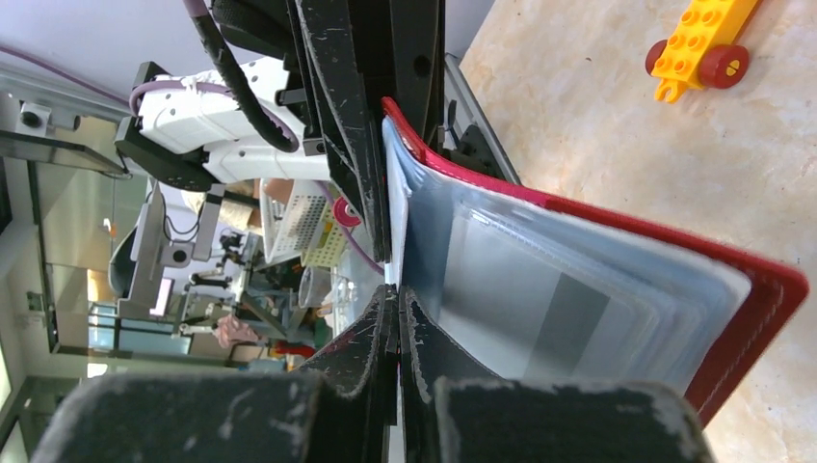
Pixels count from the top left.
Q1. Along the direction of approach, how far does the red-and-yellow toy block at (696, 60) lie ahead of the tips?
A1. 0.186 m

Q2. Which way is the red-and-yellow toy block at (696, 60) from the fingertips, left or right, and how far?
A2. 0.197 m to the right

Q3. How far laterally do the gripper fingers have to travel to be aligned with the red cover at (787, 279)?
A3. 0.076 m to the right

